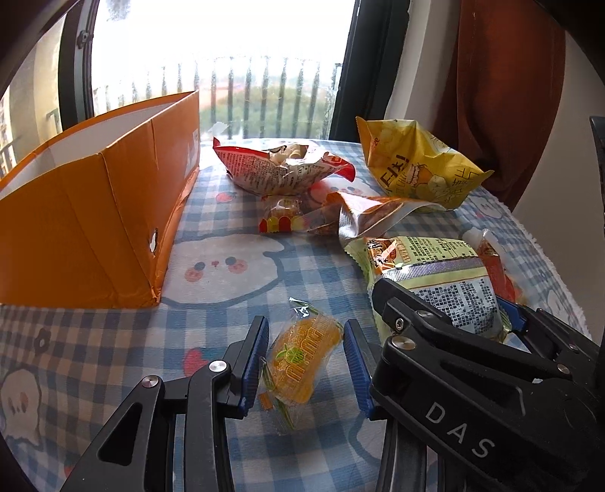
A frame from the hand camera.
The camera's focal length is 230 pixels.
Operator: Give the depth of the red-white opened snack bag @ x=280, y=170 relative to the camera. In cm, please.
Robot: 21.3 centimeters
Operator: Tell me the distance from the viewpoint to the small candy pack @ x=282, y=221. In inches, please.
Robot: 8.0 inches
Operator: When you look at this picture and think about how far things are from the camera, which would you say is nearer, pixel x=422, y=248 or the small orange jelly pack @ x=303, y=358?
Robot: The small orange jelly pack @ x=303, y=358
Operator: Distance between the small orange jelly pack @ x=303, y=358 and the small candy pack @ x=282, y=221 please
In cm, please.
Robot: 13.6 centimeters
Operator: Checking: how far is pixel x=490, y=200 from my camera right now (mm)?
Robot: 387 millimeters
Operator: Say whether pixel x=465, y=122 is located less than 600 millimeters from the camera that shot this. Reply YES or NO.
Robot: YES
